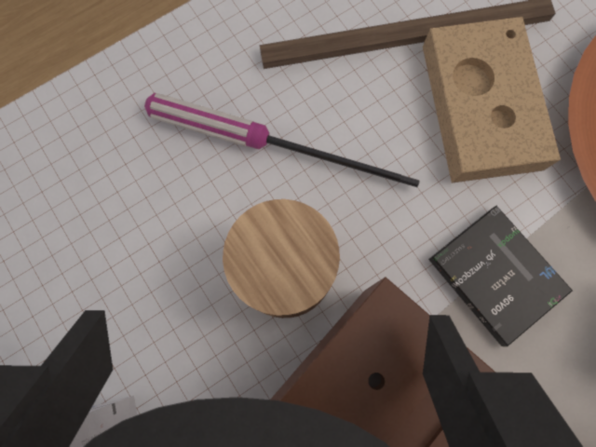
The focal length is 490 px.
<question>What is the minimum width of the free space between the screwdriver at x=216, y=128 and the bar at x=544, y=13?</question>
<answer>0.035 m</answer>
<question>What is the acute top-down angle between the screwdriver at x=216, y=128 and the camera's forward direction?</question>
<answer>70°</answer>
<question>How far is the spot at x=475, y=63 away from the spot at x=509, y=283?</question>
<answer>0.118 m</answer>
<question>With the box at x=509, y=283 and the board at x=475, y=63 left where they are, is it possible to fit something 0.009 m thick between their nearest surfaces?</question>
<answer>yes</answer>
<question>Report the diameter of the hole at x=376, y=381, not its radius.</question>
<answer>0.006 m</answer>
